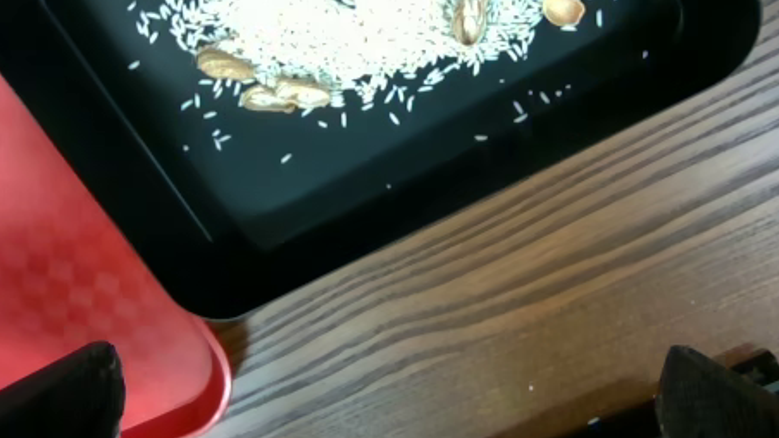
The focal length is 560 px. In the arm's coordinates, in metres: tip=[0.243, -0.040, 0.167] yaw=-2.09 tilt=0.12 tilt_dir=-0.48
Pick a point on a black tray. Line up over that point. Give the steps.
Black tray: pixel (243, 225)
Spot straight below the gripper: (393, 125)
Offset right in the image ≈ -0.075 m
Offset up in the image ≈ -0.053 m
Image right, in the arm's axes = (cos(yaw), sin(yaw)) = (cos(-2.09), sin(-2.09)) = (-0.496, -0.868)
Image up, in the arm's axes = (-sin(yaw), cos(yaw)) = (0.868, -0.496)
Move = offset right * image right + offset up * image up = -0.075 * (-0.496, -0.868) + (-0.053) * (0.868, -0.496) = (-0.009, 0.091) m
New position = tip + move = (0.243, -0.040) + (-0.009, 0.091) = (0.234, 0.051) m
Length of the move = sqrt((-0.009)^2 + 0.091^2) = 0.091 m
Lined up before moving (within 0.02 m)? 0.091 >= 0.02, so no
